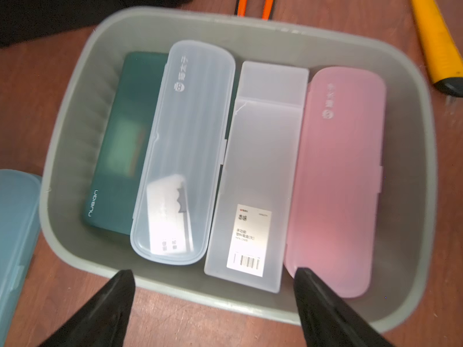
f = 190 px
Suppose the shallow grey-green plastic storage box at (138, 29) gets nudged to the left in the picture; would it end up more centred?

no

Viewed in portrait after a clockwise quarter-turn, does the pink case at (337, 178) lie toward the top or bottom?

bottom

